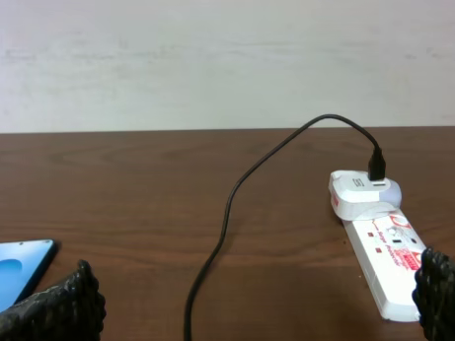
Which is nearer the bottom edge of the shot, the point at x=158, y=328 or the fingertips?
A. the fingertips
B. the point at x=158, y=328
B.
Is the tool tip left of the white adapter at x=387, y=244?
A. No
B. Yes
B.
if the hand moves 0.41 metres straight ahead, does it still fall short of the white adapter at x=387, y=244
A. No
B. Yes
A.
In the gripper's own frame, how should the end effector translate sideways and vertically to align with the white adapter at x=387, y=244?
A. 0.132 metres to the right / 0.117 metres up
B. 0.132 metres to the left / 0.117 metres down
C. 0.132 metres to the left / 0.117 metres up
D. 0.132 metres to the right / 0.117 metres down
D.
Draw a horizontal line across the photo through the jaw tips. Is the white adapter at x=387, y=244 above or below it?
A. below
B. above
B.
